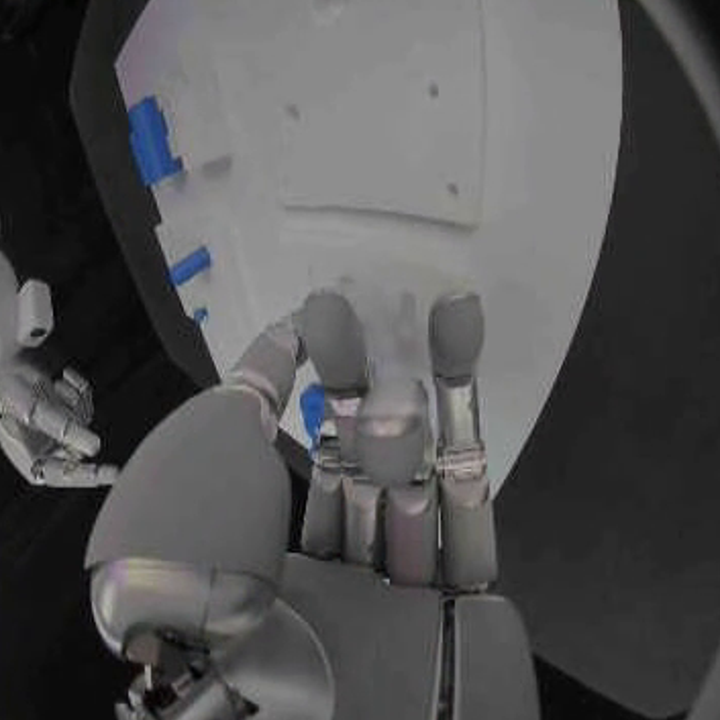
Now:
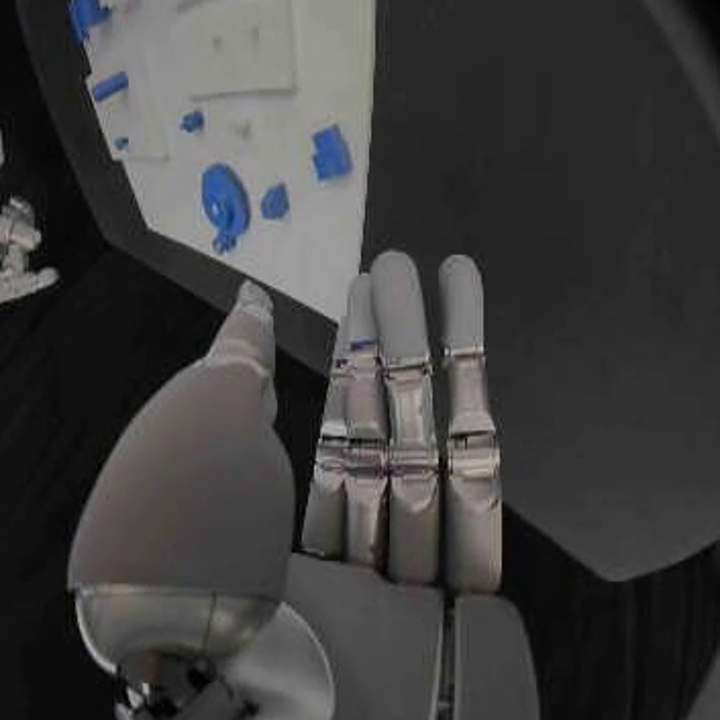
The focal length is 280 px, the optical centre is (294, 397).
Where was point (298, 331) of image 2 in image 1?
hidden
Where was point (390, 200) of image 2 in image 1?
[526, 493]
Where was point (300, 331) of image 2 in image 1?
hidden
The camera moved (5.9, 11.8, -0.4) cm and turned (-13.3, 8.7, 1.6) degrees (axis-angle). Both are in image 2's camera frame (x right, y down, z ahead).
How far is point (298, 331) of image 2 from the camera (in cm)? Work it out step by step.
Match in image 1: hidden, so can't triangulate
Depth ≈ 31.3 cm
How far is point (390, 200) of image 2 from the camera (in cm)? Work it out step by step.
Match in image 1: (526, 493)
Lens distortion: too large to triangulate
Depth ≈ 16.8 cm
